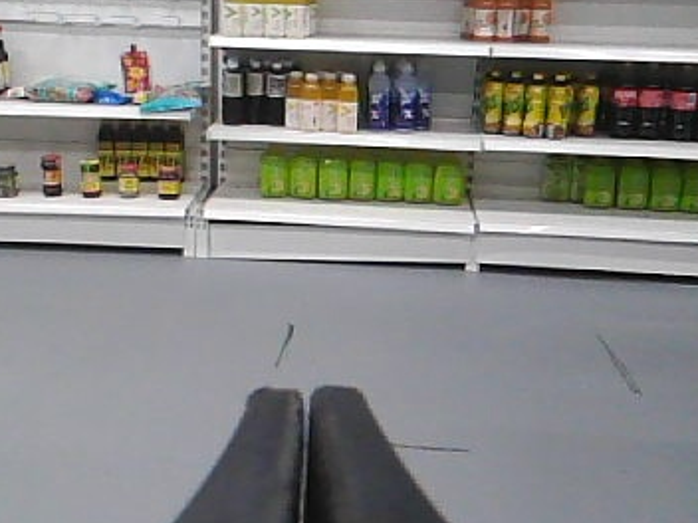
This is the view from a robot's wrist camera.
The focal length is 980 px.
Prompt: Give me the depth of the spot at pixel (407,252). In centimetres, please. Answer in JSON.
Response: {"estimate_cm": 309.5}

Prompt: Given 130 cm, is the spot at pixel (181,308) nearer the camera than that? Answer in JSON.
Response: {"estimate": false}

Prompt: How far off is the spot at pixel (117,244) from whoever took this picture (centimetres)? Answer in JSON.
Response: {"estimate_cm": 314.8}

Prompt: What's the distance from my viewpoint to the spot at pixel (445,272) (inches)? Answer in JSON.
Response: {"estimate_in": 121.6}

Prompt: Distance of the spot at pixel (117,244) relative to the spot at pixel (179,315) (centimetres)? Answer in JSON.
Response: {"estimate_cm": 58.0}

